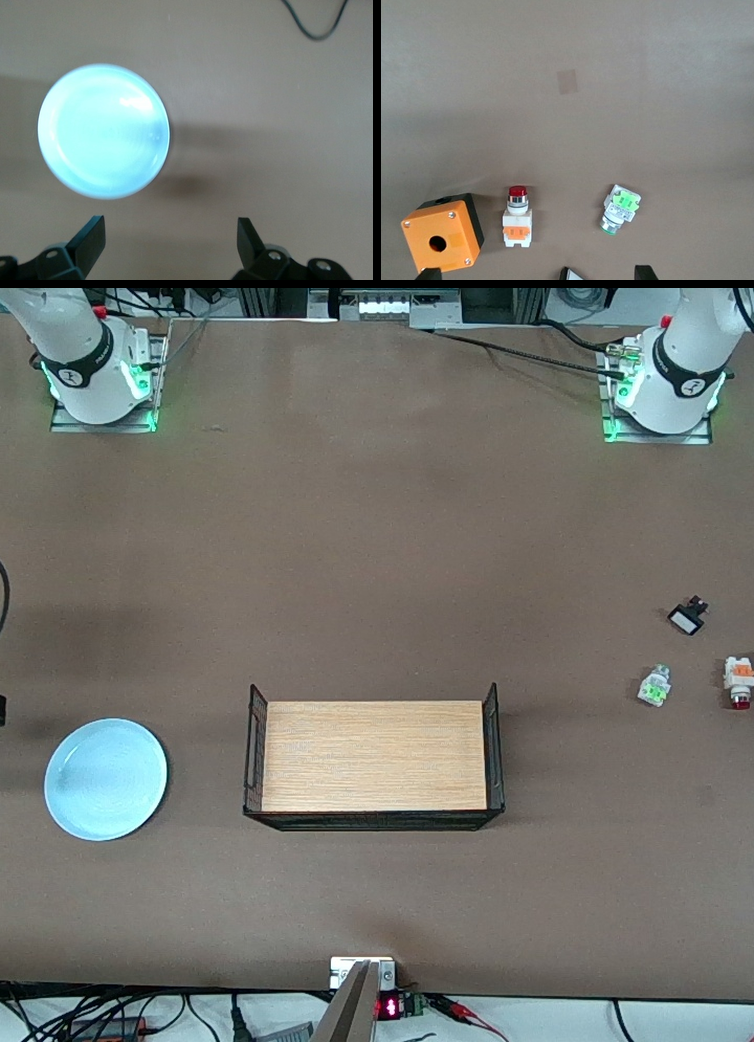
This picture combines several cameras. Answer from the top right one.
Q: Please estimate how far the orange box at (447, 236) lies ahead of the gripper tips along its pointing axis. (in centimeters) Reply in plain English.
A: Roughly 22.3 cm.
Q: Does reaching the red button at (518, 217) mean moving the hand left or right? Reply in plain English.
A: I'd say left.
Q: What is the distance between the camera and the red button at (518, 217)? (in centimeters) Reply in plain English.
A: That's 42.5 cm.
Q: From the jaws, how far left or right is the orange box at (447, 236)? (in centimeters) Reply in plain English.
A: Maybe 12.7 cm to the left.
